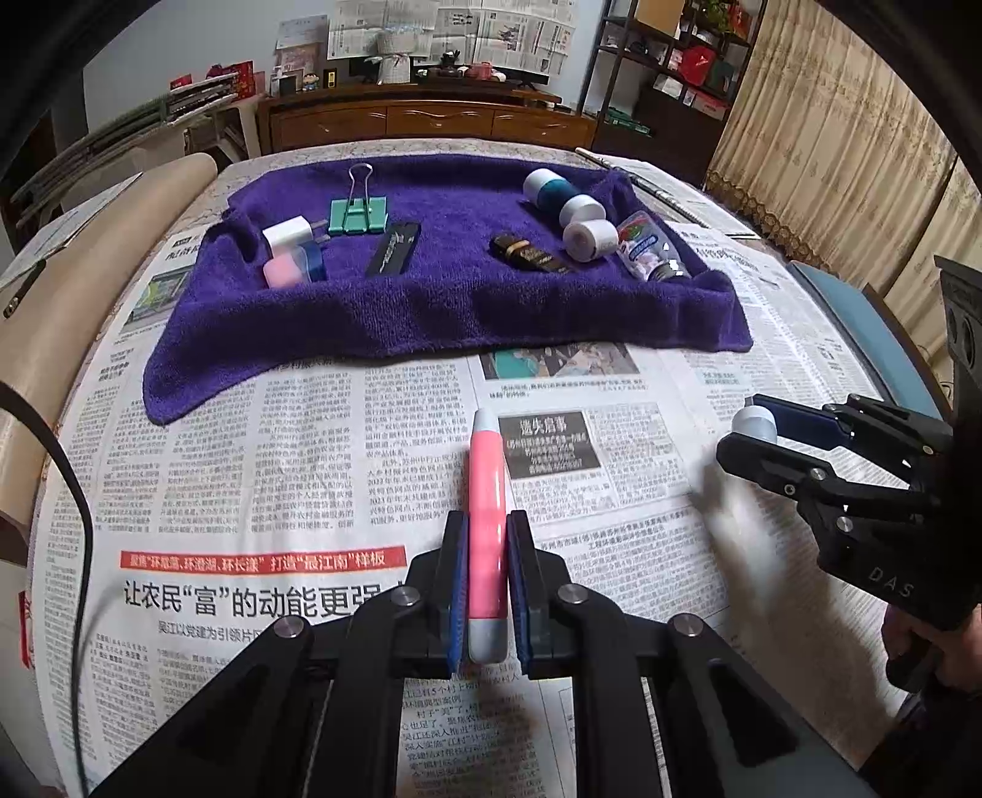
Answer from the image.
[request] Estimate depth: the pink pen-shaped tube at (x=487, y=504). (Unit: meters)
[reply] roughly 0.117 meters
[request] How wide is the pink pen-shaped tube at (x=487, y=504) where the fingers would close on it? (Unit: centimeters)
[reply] roughly 1.1 centimeters
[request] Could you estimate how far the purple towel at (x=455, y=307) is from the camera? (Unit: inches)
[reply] roughly 6.5 inches
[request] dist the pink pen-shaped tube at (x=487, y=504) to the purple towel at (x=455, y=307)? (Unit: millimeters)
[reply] roughly 93 millimeters
